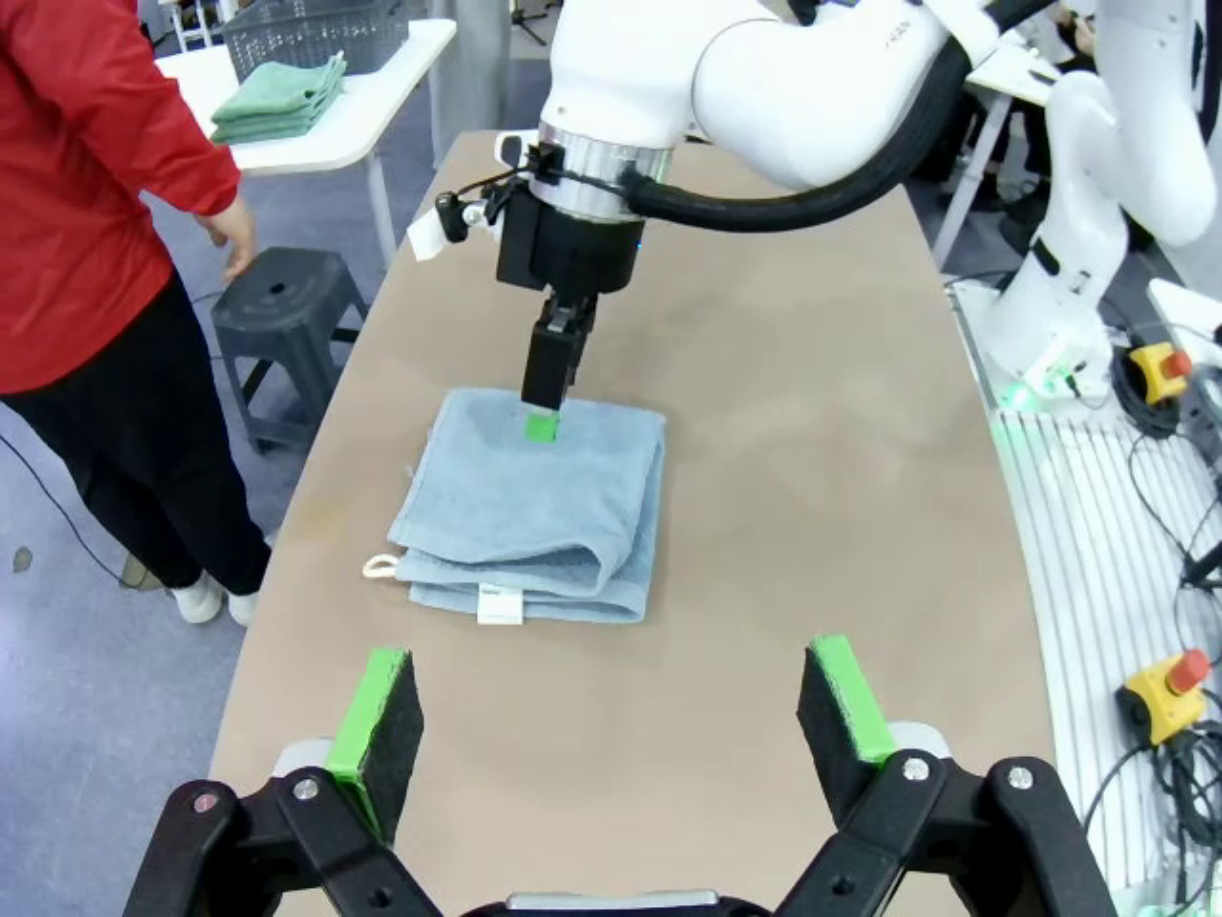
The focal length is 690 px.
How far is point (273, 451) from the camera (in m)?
1.623
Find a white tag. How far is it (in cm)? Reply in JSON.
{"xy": [499, 606], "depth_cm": 47.1}
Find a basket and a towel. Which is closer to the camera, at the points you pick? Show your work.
Basket: pixel (298, 33), depth ≈ 90.4 cm
Towel: pixel (548, 520), depth ≈ 51.2 cm
Compare the depths: 51.2 < 90.4
Answer: towel
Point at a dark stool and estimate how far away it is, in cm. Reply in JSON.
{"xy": [277, 314], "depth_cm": 128.0}
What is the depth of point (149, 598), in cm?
136.1
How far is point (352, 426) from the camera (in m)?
0.558
